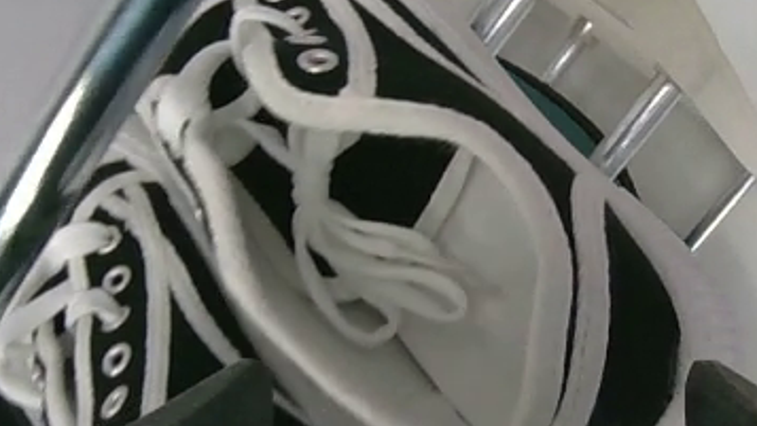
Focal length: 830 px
**A curtain drawn across the picture starting from the right side would cover which first, the shelf rod at (96,109) or the striped sneaker at (435,257)?**
The striped sneaker.

**A gripper starting at the camera moves straight at a fixed speed. Which of the striped sneaker at (435,257) or the shelf rod at (96,109) takes less time to reach?**
The shelf rod.

**Would the claim 'the shelf rod at (96,109) sits to the left of the striped sneaker at (435,257) from the camera's view' be a mistake?**
No.

**If the striped sneaker at (435,257) and the shelf rod at (96,109) swapped places, would the striped sneaker at (435,257) end up farther from the camera than it is now?**
No.

